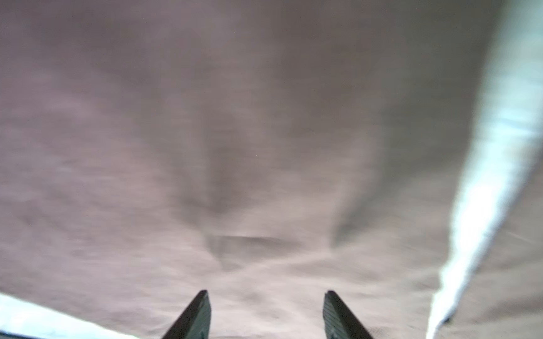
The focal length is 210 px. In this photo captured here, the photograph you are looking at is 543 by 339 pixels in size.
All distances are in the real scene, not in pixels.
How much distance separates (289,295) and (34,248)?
13.9 centimetres

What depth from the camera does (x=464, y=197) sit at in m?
0.089

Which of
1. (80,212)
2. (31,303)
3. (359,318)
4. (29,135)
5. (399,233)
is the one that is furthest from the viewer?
(359,318)

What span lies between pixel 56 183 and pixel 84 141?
0.078 feet

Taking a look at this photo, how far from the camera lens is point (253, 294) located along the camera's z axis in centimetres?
13.6

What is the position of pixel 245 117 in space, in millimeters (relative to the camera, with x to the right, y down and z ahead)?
(-8, -14, 61)

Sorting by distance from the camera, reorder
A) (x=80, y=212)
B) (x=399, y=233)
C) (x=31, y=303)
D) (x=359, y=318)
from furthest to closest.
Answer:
1. (x=359, y=318)
2. (x=31, y=303)
3. (x=399, y=233)
4. (x=80, y=212)

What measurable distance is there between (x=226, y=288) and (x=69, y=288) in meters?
0.091

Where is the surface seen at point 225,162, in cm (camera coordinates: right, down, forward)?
(-1.6, -0.2, 7.0)

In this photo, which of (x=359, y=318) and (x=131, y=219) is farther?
(x=359, y=318)

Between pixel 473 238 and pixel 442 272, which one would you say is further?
pixel 442 272

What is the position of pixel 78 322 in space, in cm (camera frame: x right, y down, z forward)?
(-14.9, 11.0, 15.2)

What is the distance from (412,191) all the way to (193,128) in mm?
84

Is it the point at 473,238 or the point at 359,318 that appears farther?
the point at 359,318

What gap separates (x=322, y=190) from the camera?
0.081 meters

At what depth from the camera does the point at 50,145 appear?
0.061 m

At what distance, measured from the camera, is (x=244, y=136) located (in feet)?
0.212

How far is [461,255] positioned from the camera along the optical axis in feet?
0.396

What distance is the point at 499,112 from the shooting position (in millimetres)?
66

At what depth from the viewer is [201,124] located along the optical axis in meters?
0.061

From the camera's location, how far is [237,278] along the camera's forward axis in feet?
0.399

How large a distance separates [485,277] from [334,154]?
159mm
